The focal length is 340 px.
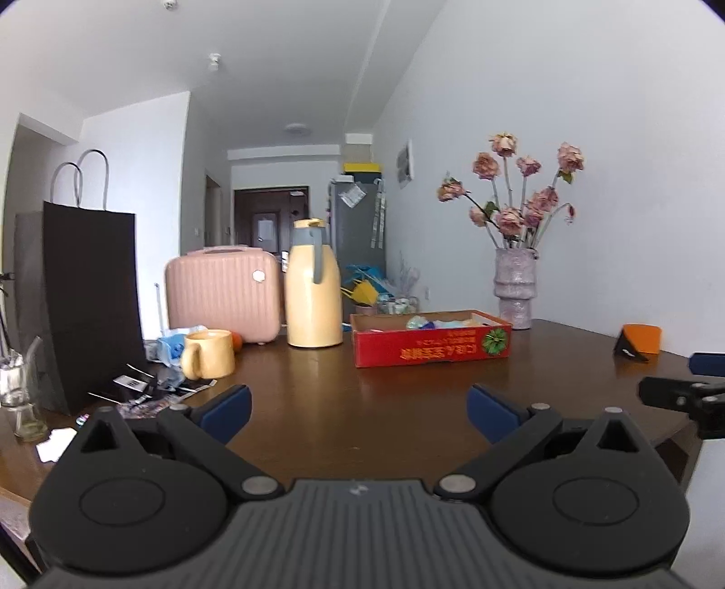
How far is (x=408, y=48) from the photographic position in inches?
80.91

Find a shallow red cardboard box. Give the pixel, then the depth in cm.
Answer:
(433, 347), 64.9 cm

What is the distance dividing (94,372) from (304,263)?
522mm

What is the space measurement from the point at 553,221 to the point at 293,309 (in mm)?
891

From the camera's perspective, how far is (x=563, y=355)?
0.64 m

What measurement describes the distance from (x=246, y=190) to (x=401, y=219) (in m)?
3.06

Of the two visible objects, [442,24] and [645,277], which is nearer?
[645,277]

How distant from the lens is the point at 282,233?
5.04 m

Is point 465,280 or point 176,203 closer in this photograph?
point 465,280

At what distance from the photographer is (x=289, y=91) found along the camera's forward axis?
2887 mm

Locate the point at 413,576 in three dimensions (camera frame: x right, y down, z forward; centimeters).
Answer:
(0.7, 3.8, 3.5)

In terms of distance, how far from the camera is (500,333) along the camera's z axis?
0.65 meters

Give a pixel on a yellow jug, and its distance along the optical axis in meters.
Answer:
(315, 286), 0.794 meters

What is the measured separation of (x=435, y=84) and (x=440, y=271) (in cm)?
124.4

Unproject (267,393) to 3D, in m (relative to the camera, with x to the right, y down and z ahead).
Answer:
(-0.151, 0.147, 0.520)

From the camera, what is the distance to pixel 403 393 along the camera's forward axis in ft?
1.69

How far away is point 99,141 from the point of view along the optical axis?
7.864 ft

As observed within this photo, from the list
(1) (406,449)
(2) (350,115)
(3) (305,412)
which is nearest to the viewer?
(1) (406,449)

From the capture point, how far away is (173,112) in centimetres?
252.3
